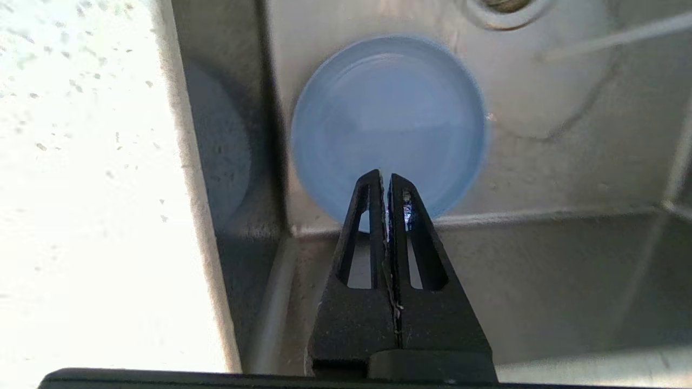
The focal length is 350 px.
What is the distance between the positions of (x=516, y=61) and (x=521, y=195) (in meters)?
0.145

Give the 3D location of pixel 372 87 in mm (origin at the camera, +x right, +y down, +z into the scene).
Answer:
(25, -110, 347)

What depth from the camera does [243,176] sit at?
239 mm

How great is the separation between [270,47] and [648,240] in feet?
1.428

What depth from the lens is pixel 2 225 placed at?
0.485 feet

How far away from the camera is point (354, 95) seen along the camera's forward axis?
34.7cm

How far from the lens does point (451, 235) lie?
382mm

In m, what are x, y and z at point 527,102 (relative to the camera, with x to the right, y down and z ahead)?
(0.190, -0.103, 0.369)

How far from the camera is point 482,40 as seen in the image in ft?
1.135

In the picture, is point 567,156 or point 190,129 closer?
point 190,129

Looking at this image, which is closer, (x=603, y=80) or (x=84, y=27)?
(x=84, y=27)

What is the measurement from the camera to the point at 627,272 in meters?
0.324

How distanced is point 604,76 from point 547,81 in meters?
0.063

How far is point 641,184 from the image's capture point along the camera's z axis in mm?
412

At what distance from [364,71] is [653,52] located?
0.998 feet

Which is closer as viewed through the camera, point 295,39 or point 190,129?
point 190,129

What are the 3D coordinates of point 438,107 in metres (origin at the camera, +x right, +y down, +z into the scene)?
(0.093, -0.094, 0.358)

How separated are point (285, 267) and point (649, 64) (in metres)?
0.433

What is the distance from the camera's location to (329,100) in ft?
1.134

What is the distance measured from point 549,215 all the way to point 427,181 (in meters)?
0.154

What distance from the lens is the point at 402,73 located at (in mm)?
345
